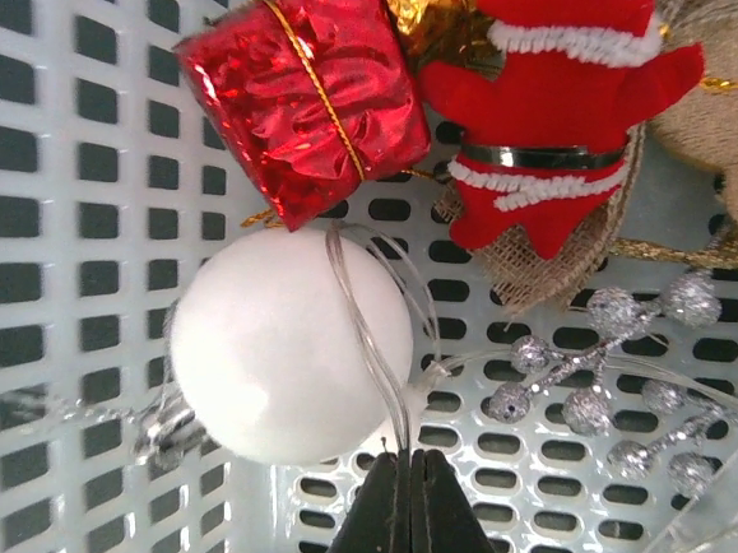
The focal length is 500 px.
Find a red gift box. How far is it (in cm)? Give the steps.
Position in the image: (302, 82)
Edge pixels: (226, 141), (398, 46)
Span in pixels = sqrt((398 - 226)^2 + (141 - 46)^2) = 196 px
Actual span ≈ 3.4 cm
Depth = focal length * actual span / span in pixels = 500 * 3.4 / 196 = 8.7 cm
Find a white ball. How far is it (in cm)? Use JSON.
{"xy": [274, 377], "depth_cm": 8.9}
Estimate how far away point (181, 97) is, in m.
0.102
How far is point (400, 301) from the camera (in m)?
0.103
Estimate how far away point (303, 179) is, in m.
0.091
